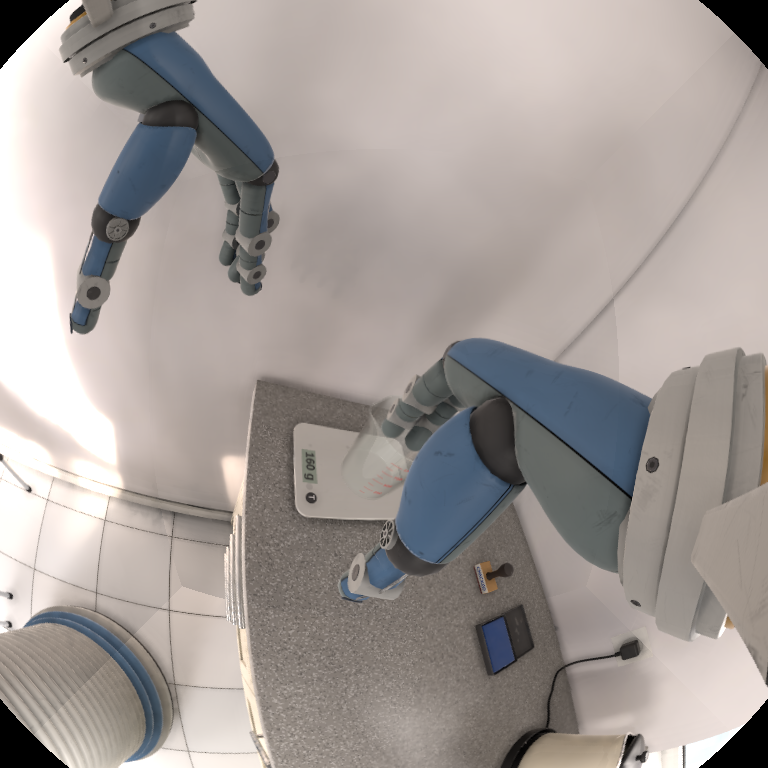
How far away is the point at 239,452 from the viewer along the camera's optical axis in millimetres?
720

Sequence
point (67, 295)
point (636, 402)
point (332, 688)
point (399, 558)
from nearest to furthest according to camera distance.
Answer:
1. point (636, 402)
2. point (399, 558)
3. point (332, 688)
4. point (67, 295)

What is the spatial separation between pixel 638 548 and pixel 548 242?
0.53 m

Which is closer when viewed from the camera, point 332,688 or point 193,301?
point 332,688

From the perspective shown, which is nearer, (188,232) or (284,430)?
(188,232)

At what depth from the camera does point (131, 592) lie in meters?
0.63

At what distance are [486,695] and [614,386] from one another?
57.8 cm

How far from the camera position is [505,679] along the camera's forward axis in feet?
1.05

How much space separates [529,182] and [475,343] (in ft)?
1.22

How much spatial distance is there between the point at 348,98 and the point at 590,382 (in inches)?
15.21

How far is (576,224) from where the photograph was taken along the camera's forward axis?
1.313 feet

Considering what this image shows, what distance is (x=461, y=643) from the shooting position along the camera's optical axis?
1.168 ft

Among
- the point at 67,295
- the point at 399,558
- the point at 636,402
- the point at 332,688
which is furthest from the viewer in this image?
the point at 67,295

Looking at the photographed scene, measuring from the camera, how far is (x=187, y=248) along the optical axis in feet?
1.09

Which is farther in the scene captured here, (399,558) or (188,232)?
(188,232)

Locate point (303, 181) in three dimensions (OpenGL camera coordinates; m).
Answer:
(-0.102, 0.257, -0.310)

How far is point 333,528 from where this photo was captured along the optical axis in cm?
41.6

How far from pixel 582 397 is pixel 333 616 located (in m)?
0.41

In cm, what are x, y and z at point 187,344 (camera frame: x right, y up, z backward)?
(-34.9, 7.0, -45.0)

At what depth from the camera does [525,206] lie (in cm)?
37.4

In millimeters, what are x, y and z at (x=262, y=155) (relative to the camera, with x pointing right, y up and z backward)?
(-89, 167, -161)

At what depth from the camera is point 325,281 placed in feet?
1.40

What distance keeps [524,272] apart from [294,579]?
1.996 feet
